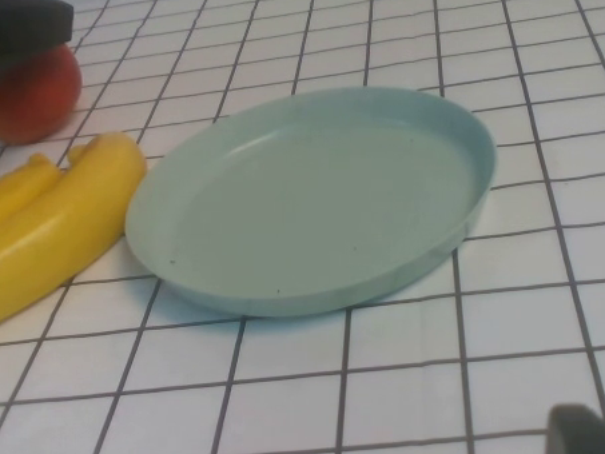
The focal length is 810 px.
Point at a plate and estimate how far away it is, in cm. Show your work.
Location: (313, 203)
Edges: (134, 252), (494, 152)
Apparent size = √((494 - 134)² + (252 - 152)²) = 374 px
True size ≈ 18.9 cm
Distance = focal length · true size / apparent size = 810 · 18.9 / 374 = 40.9 cm
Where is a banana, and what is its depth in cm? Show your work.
Location: (19, 261)
Edges: (14, 215), (67, 278)
Apparent size = √((67 - 14)² + (278 - 215)²) = 82 px
True size ≈ 4.0 cm
Distance = focal length · true size / apparent size = 810 · 4.0 / 82 = 39.5 cm
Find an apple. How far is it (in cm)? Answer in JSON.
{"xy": [31, 100], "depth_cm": 52.7}
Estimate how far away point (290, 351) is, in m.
0.354
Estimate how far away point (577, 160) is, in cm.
42.9
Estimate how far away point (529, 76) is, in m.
0.513
